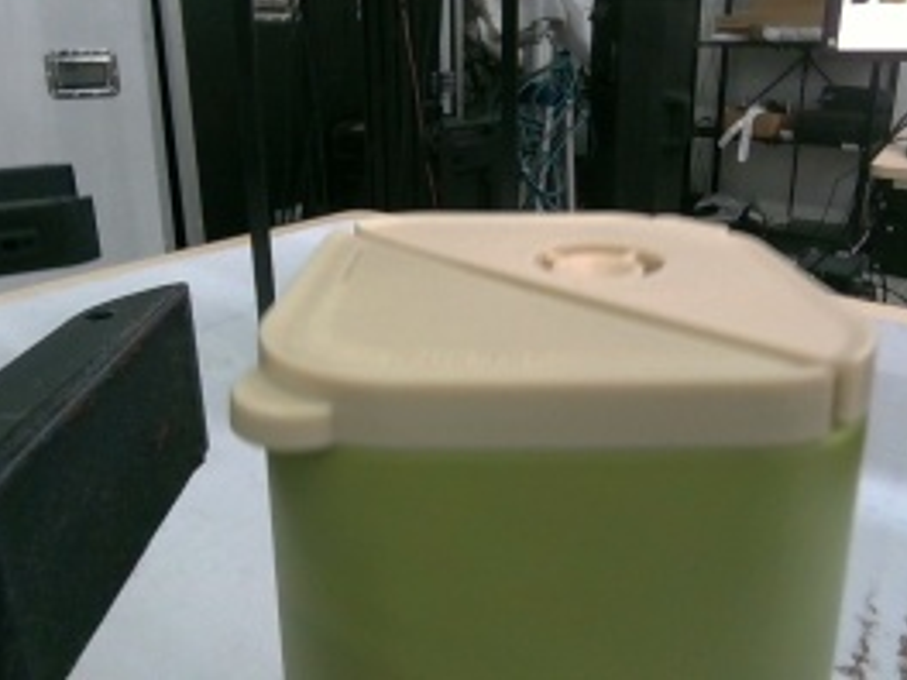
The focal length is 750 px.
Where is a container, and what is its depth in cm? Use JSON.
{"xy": [568, 458], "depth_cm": 6.0}
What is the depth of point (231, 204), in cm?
197.6
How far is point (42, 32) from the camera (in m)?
1.616
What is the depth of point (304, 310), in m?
0.074
